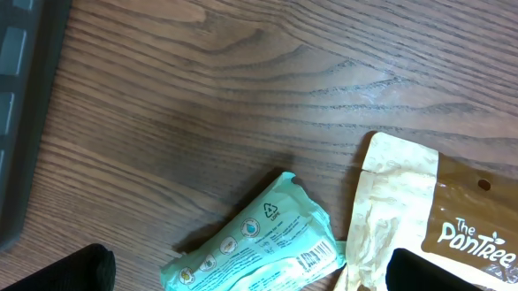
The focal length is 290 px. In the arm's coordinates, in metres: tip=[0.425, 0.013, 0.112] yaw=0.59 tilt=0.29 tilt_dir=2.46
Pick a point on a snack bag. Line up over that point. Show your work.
Snack bag: at (441, 209)
Going straight down, the gripper lands at: (259, 177)
Error right in the picture ≈ 0.111 m
Error up in the picture ≈ -0.009 m
Picture right, in the arm's axes = (cos(yaw), sin(yaw)) = (cos(0.59), sin(0.59)) = (0.831, 0.556)
Picture up, in the arm's axes = (-sin(yaw), cos(yaw)) = (-0.556, 0.831)
Move = error right * picture right + error up * picture up = 0.111 * (0.831, 0.556) + (-0.009) * (-0.556, 0.831) = (0.097, 0.054) m
Target = tip + move = (0.425, 0.013) + (0.097, 0.054) = (0.522, 0.067) m
Distance to move = sqrt(0.097^2 + 0.054^2) = 0.111 m
Lined up to begin with (within 0.02 m)? 0.111 >= 0.02, so no
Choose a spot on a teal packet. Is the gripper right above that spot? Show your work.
Teal packet: at (274, 250)
Going straight down, the gripper lands at: (259, 177)
Error right in the picture ≈ 0.012 m
Error up in the picture ≈ -0.044 m
Picture right, in the arm's axes = (cos(yaw), sin(yaw)) = (cos(0.59), sin(0.59)) = (0.831, 0.556)
Picture up, in the arm's axes = (-sin(yaw), cos(yaw)) = (-0.556, 0.831)
Move = error right * picture right + error up * picture up = 0.012 * (0.831, 0.556) + (-0.044) * (-0.556, 0.831) = (0.034, -0.030) m
Target = tip + move = (0.425, 0.013) + (0.034, -0.030) = (0.459, -0.017) m
Distance to move = sqrt(0.034^2 + (-0.030)^2) = 0.045 m
Lined up (within 0.02 m)? 0.045 >= 0.02, so no
